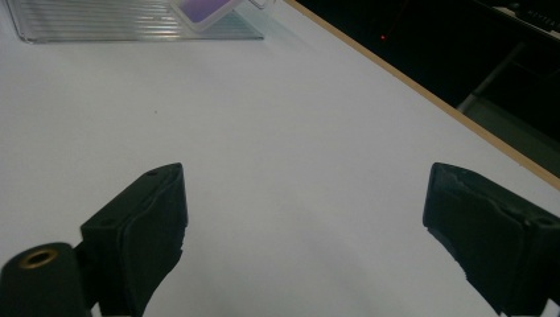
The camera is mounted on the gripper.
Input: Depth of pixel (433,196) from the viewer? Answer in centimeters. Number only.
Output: 9.2
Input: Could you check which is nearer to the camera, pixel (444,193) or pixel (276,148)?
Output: pixel (444,193)
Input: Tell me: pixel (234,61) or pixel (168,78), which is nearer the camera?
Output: pixel (168,78)
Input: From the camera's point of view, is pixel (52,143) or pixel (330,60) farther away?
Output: pixel (330,60)
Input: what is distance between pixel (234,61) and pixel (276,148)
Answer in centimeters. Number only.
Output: 13.5
